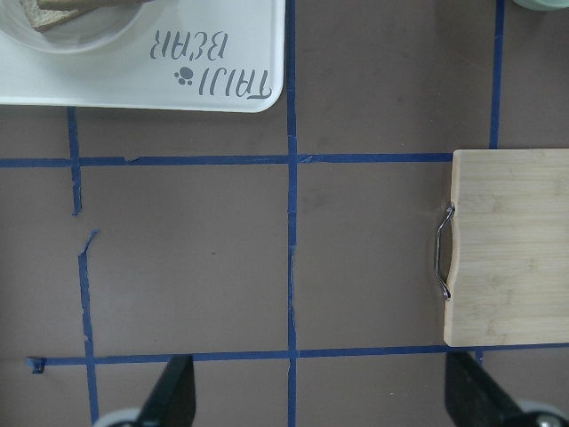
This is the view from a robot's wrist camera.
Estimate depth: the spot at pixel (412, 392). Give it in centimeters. approx. 52.2 cm
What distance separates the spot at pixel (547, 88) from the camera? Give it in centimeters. approx. 47.7 cm
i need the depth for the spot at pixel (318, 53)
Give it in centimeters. approx. 45.9 cm
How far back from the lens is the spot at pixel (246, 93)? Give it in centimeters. approx. 45.8 cm
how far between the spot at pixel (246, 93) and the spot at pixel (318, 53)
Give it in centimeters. approx. 9.1 cm
